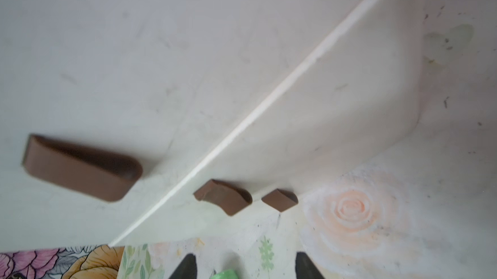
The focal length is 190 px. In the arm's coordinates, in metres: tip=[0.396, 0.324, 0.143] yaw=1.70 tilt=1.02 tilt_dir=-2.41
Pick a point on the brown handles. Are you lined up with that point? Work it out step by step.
Brown handles: pixel (222, 196)
Going straight down, the gripper lands at: (336, 240)
Error right in the image ≈ -0.023 m
Error up in the image ≈ 0.031 m
Image right, in the arm's axes = (cos(yaw), sin(yaw)) = (cos(1.70), sin(1.70)) = (-0.129, 0.992)
Image up, in the arm's axes = (-sin(yaw), cos(yaw)) = (-0.992, -0.129)
Move = error right * image right + error up * image up = -0.023 * (-0.129, 0.992) + 0.031 * (-0.992, -0.129) = (-0.028, -0.027) m
New position = tip + move = (0.396, 0.324) + (-0.028, -0.027) = (0.368, 0.297) m
Distance to move = sqrt((-0.028)^2 + (-0.027)^2) = 0.039 m
Lined up (within 0.02 m)? 0.039 >= 0.02, so no
